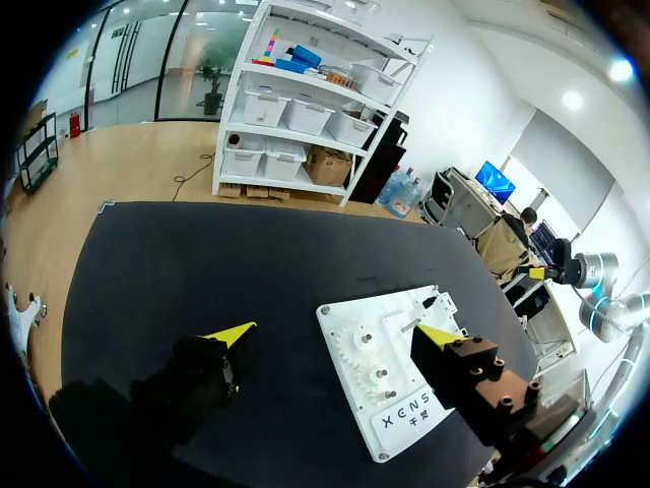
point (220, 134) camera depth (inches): 41.4
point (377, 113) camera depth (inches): 62.6
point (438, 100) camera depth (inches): 66.5
